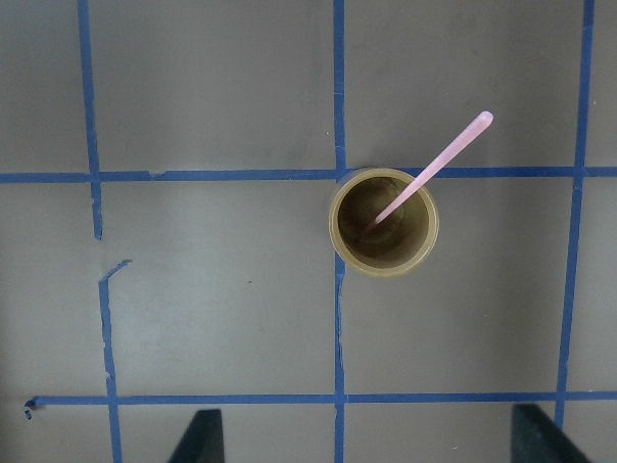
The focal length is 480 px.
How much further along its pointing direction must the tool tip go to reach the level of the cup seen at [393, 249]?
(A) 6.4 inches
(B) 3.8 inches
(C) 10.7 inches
C
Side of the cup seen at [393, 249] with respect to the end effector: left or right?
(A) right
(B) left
A
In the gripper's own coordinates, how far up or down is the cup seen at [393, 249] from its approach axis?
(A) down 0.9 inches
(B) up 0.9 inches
B
